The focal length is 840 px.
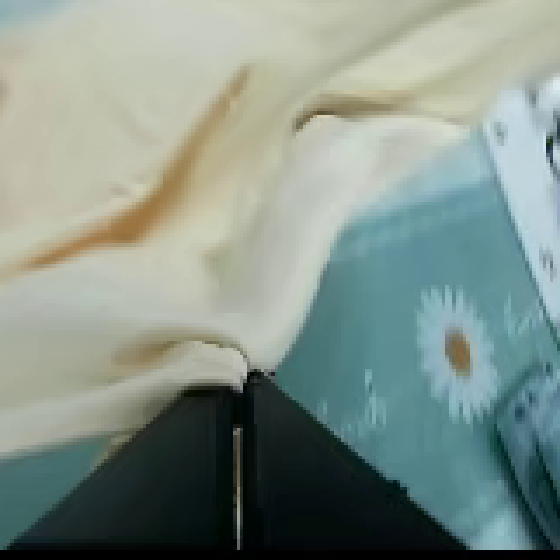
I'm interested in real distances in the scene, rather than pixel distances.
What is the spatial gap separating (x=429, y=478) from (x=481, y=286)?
0.727 feet

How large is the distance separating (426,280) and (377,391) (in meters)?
0.137

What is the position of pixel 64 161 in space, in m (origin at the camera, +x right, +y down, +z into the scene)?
(-0.131, -0.072, 0.502)

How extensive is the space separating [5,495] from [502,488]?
0.469 meters

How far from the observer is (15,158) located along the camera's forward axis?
489 millimetres

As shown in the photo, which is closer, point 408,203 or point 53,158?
point 53,158

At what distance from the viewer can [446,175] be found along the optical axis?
848mm

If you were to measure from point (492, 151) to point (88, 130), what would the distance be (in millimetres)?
539

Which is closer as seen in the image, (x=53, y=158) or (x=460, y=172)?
(x=53, y=158)

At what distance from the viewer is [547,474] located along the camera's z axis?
2.541 feet

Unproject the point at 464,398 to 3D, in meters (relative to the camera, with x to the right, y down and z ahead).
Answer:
(0.166, 0.107, 0.762)

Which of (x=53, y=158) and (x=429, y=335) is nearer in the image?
(x=53, y=158)

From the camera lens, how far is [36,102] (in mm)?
503

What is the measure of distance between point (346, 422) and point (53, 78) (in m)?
0.333

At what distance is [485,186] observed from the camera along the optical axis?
89.6 cm

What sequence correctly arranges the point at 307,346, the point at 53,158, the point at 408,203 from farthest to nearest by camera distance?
the point at 408,203, the point at 307,346, the point at 53,158

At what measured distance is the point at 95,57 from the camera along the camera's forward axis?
0.533m

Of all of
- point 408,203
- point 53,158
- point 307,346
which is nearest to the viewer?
point 53,158

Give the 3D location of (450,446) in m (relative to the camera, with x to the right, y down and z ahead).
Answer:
(0.147, 0.144, 0.727)

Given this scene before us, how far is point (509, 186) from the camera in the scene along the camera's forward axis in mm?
928

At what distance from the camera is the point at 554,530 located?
766mm

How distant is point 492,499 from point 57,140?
1.602ft

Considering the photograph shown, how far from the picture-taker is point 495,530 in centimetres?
73.2
